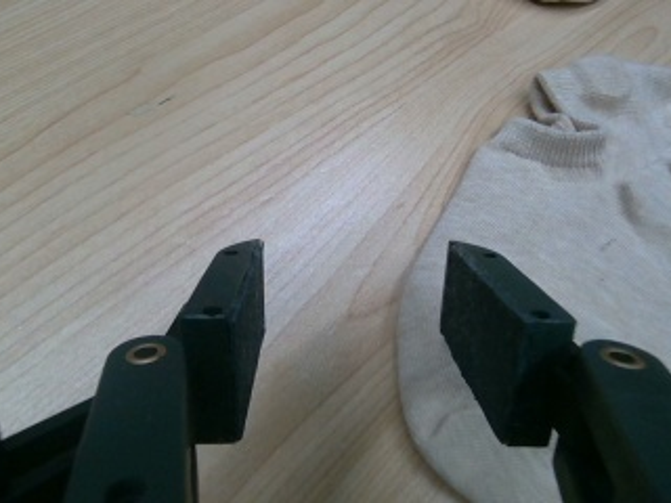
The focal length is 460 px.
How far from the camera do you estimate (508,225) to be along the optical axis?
14.7 centimetres

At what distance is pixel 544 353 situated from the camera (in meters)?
0.07

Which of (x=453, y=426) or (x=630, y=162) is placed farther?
(x=630, y=162)

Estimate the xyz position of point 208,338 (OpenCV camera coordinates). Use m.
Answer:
(-0.020, 0.014, 0.070)

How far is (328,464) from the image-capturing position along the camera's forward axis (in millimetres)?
113

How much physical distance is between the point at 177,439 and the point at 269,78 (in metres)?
0.16

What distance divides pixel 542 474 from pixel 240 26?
0.20 m

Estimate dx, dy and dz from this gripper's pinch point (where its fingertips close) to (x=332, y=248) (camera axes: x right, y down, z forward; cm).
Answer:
(-0.4, -0.9, 3.0)

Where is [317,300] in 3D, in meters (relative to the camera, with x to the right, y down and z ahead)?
(-0.005, 0.015, 0.134)

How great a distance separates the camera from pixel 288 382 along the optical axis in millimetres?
122

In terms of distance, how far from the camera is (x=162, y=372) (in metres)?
0.06

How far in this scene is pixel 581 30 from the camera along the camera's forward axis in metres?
0.21

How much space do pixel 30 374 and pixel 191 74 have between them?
0.12 meters

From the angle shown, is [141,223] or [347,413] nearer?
[347,413]

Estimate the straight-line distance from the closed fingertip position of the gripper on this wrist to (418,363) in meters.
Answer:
0.03

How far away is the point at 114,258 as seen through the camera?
0.442 ft

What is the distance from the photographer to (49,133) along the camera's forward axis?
0.16 metres

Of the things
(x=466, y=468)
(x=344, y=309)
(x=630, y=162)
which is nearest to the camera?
(x=466, y=468)

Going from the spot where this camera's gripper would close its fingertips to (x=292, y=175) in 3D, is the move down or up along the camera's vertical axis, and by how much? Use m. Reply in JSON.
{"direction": "up", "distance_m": 0.034}

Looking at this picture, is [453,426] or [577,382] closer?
[577,382]

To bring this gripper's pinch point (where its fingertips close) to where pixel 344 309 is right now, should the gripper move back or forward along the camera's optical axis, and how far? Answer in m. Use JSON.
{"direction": "forward", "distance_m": 0.020}

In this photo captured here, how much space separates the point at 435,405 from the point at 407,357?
0.01 m

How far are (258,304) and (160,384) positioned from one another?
0.04 m

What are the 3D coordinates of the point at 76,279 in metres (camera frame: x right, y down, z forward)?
(-0.077, 0.008, 0.130)

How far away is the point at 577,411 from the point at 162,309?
0.10m

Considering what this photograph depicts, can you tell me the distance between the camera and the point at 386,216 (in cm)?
15.1

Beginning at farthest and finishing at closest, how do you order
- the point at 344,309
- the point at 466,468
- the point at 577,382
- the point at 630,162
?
1. the point at 630,162
2. the point at 344,309
3. the point at 466,468
4. the point at 577,382
